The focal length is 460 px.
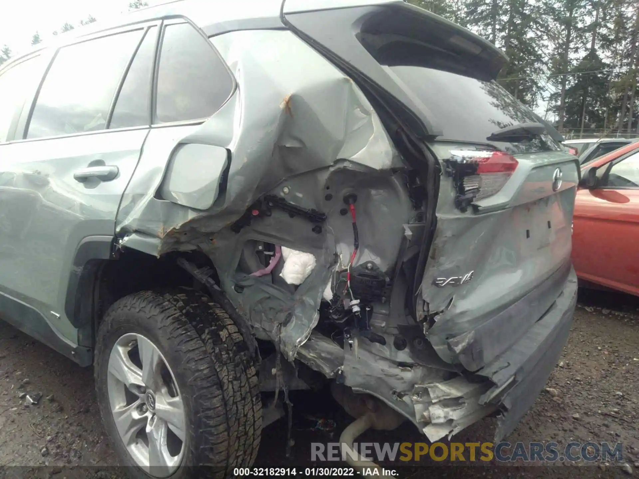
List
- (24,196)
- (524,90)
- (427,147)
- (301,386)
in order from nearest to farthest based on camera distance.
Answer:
(427,147) < (301,386) < (24,196) < (524,90)

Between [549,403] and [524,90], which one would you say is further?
[524,90]

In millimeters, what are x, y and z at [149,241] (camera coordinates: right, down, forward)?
(-664, 7, 1793)

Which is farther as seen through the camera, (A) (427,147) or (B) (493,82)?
(B) (493,82)

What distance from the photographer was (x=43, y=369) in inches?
124

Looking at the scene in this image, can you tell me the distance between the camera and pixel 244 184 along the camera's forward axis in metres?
1.60

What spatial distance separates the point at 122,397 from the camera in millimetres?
2125

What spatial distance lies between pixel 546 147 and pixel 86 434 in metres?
2.87

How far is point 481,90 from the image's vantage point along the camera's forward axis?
227 centimetres

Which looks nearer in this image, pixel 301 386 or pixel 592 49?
pixel 301 386

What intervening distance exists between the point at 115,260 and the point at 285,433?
1266mm

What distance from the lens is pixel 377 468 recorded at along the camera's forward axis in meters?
1.71

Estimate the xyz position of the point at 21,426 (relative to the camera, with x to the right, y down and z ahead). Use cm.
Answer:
(-165, 104, 255)

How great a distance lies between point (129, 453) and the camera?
2.05 m

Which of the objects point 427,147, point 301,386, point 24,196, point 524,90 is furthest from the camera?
point 524,90

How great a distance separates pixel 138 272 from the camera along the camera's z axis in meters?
2.26

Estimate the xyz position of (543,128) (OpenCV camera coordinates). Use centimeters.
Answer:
(112, -56, 231)

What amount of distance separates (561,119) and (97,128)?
1537 inches

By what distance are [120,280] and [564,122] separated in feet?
132

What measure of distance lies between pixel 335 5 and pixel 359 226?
90cm

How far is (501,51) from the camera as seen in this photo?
2533mm

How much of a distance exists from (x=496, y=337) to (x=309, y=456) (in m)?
1.17

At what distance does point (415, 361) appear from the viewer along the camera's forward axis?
1.69 m
